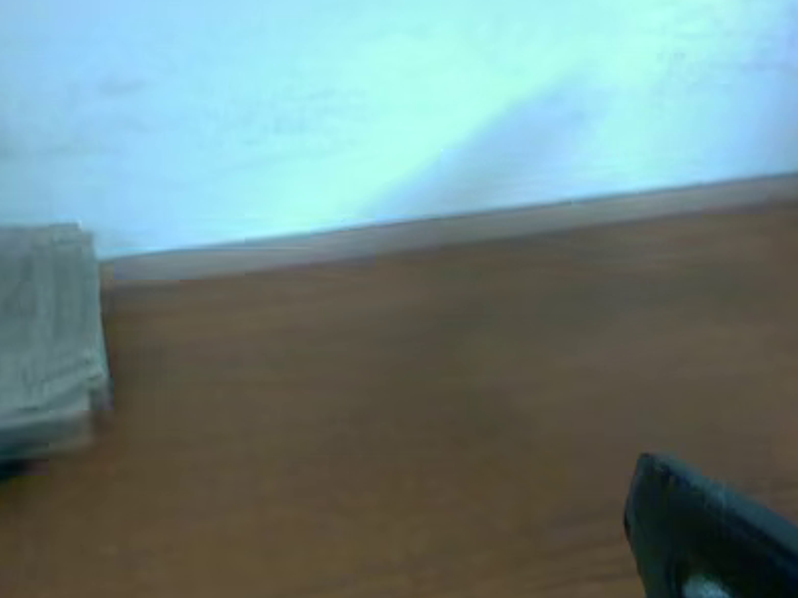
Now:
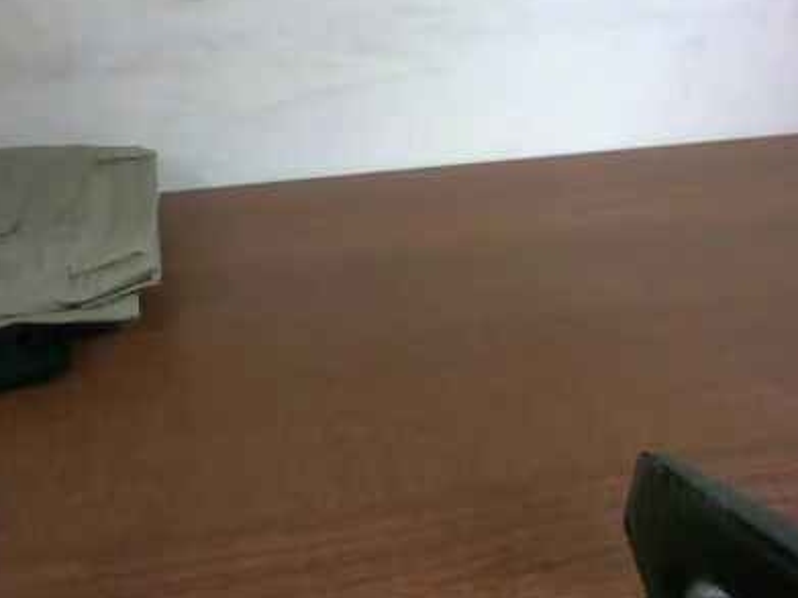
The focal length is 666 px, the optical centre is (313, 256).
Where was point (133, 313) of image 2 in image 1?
[85, 408]
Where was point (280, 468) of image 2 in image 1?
[220, 557]
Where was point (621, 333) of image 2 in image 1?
[502, 409]
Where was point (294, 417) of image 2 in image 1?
[231, 505]
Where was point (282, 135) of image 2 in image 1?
[212, 205]
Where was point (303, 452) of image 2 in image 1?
[239, 539]
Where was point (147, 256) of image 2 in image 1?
[94, 362]
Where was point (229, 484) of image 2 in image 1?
[178, 575]
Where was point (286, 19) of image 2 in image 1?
[212, 106]
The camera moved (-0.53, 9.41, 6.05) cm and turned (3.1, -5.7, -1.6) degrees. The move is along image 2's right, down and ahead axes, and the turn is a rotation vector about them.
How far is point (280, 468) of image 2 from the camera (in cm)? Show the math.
Match in image 1: (220, 557)
Lens distortion: small
Corrected for the turn = (220, 557) rotated by (-3.1, 5.7, 1.6) degrees = (276, 596)
Parallax in y = 596 − 468 = 128 px
Pixels from centre = 596 − 256 = 340 px
Depth = (focal length × move down − pixels from centre × move ahead) / parallax = (666 × 9.41 − 340 × 6.05) / 128 = (6267.06 − 2057) / 128 = 4210.06 / 128 = 32.9 cm
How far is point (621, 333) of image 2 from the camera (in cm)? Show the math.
Match in image 1: (502, 409)
Lens distortion: small
Corrected for the turn = (502, 409) rotated by (-3.1, 5.7, 1.6) degrees = (574, 460)
Parallax in y = 460 − 333 = 127 px
Pixels from centre = 460 − 256 = 204 px
Depth = (focal length × move down − pixels from centre × move ahead) / parallax = (666 × 9.41 − 204 × 6.05) / 127 = (6267.06 − 1234.2) / 127 = 5032.86 / 127 = 39.6 cm
